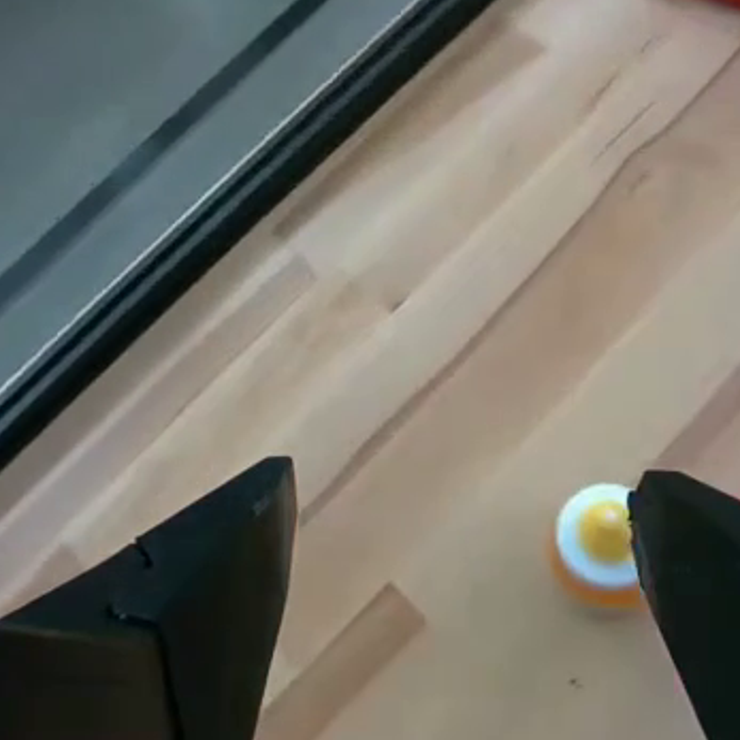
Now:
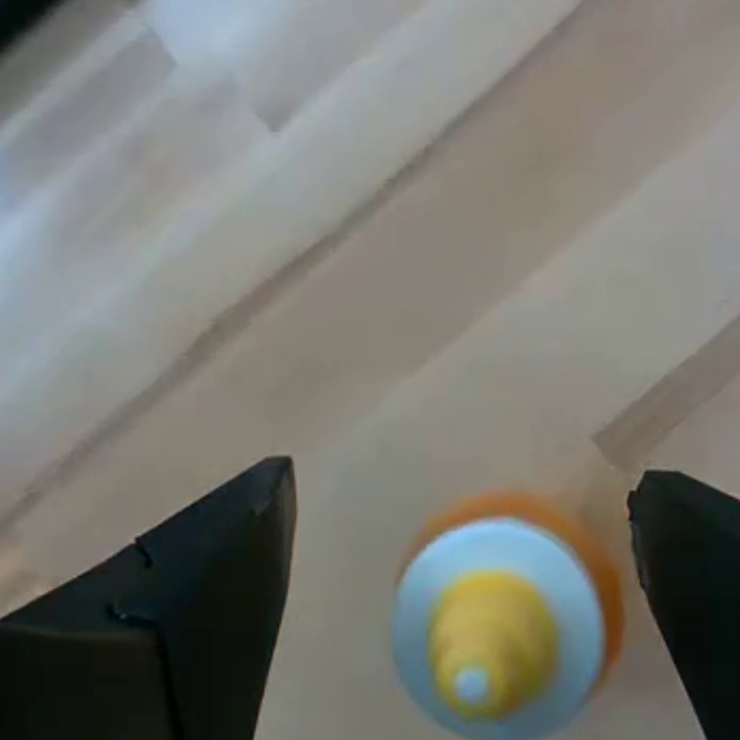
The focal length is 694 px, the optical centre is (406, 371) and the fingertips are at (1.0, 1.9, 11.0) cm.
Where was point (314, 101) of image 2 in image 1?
[416, 290]
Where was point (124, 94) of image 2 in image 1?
[282, 300]
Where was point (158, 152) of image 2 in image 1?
[310, 335]
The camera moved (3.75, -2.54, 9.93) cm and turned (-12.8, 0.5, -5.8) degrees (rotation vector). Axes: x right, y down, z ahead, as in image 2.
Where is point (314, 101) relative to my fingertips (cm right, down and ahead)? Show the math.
Same point in image 1: (416, 290)
Lens distortion: small
With the camera's turn undone = (416, 290) rotated by (12.8, -0.5, 5.8) degrees = (427, 127)
Shift in x = 427 - 314 = 113 px
Pixels from centre = 427 - 406 = 21 px
Depth = (focal length * move right - pixels from centre * move ahead) / shift = (694 * 3.75 - 21 * 9.93) / 113 = (2602.5 - 208.53) / 113 = 2393.97 / 113 = 21.2 cm
Right of the camera = (x - centre x) * depth / focal length = (314 - 406) * 21.2 / 694 = -2.8 cm
Down from the camera = (y - centre y) * depth / focal length = (101 - 371) * 21.2 / 694 = -8.2 cm
From the fingertips = (right, down, depth) - fingertips = (-2.8, -8.2, 21.2) - (1.0, 1.9, 11.0) = (-3.8, -10.1, 10.2) cm
If I closed now, would that point be between the fingertips? no
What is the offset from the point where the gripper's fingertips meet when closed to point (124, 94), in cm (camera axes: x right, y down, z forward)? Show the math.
Same point in image 1: (282, 300)
Lens distortion: small
With the camera's turn undone = (282, 300) rotated by (12.8, -0.5, 5.8) degrees = (285, 123)
Shift in x = 285 - 124 = 161 px
Pixels from centre = 285 - 406 = -121 px
Depth = (focal length * move right - pixels from centre * move ahead) / shift = (694 * 3.75 - (-121) * 9.93) / 161 = (2602.5 - (-1201.53)) / 161 = 3804.03 / 161 = 23.6 cm
Right of the camera = (x - centre x) * depth / focal length = (124 - 406) * 23.6 / 694 = -9.6 cm
Down from the camera = (y - centre y) * depth / focal length = (94 - 371) * 23.6 / 694 = -9.4 cm
From the fingertips = (right, down, depth) - fingertips = (-9.6, -9.4, 23.6) - (1.0, 1.9, 11.0) = (-10.6, -11.3, 12.6) cm
If I closed now, would that point be between the fingertips? no
